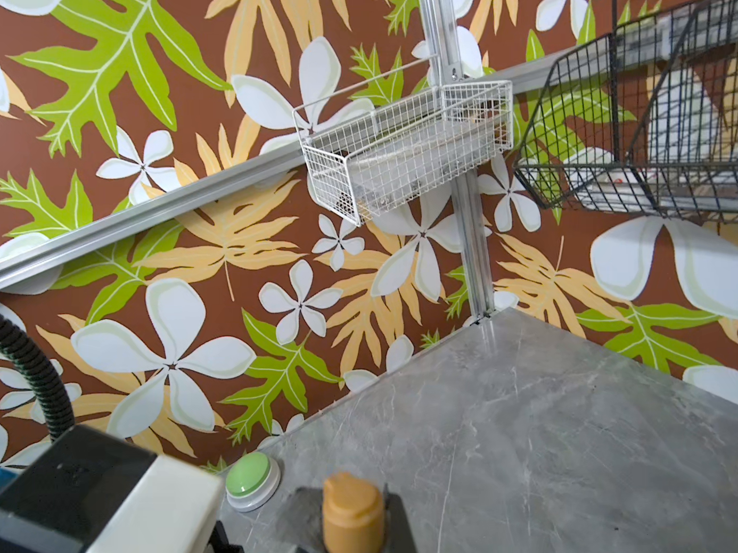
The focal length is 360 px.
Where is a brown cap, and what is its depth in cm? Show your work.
Location: (352, 499)
Opposite edges: (323, 522), (384, 522)
Apparent span = 384 − 323 = 61 px
Real span ≈ 1.3 cm
Distance = focal length × real span ÷ apparent span = 360 × 1.3 ÷ 61 = 7.7 cm
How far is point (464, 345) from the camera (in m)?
0.688
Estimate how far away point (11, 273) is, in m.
0.451
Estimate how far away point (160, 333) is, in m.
0.567
